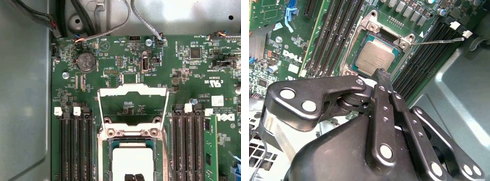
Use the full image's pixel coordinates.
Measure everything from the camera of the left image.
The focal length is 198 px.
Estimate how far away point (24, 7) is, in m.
0.153
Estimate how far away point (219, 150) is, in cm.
21.4
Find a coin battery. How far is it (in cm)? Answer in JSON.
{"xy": [85, 62], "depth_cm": 21.8}
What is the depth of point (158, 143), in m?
0.216
